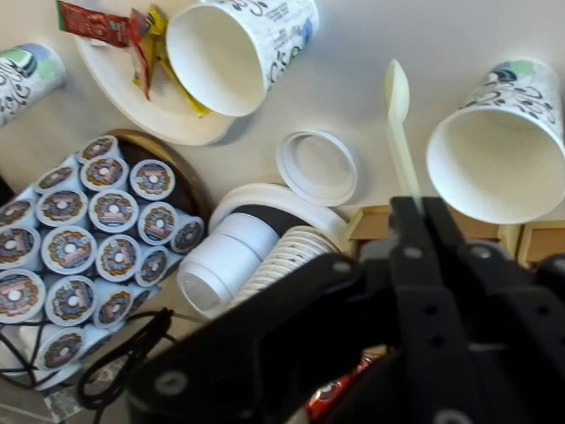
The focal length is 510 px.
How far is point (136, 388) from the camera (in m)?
0.082
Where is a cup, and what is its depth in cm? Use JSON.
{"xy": [505, 149], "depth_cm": 40.3}
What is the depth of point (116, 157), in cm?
60.5
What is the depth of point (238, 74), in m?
0.425
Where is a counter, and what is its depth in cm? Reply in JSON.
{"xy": [424, 1], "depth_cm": 40.0}
